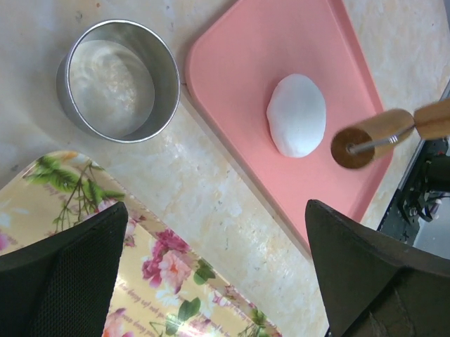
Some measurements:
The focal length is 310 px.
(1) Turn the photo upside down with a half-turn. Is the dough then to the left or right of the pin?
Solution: Right.
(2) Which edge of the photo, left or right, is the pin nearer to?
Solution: Right.
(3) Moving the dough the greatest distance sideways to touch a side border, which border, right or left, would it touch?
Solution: Left.
